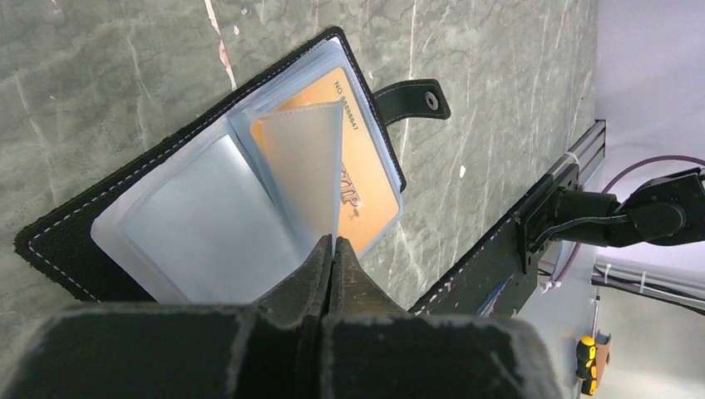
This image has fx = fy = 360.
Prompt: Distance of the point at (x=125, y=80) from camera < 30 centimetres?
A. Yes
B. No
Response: A.

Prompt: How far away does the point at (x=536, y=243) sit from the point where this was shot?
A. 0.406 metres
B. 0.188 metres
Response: A.

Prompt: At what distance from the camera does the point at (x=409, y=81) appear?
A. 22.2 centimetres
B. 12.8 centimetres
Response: A.

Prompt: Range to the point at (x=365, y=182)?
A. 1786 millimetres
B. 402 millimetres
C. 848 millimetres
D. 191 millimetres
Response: D.

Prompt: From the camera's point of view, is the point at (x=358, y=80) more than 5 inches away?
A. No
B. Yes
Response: B.

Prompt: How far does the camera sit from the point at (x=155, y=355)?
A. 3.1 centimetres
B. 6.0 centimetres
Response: A.

